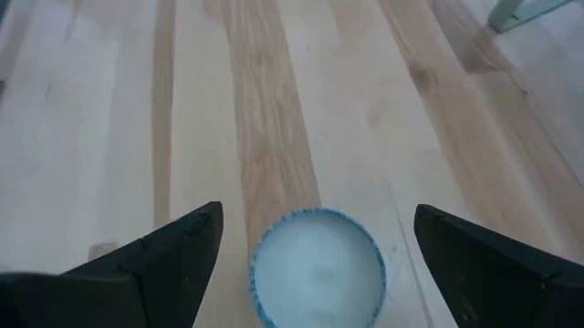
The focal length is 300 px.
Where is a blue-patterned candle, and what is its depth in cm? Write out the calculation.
Pixel: (318, 264)
Edges: (249, 267), (385, 267)
Span in the image = 385 − 249 = 136 px
True span ≈ 6.1 cm
Distance from the camera = focal length × true span / span in the image = 300 × 6.1 / 136 = 13.5 cm
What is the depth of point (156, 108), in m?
0.214
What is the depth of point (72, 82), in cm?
22.5
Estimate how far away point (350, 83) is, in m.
0.224
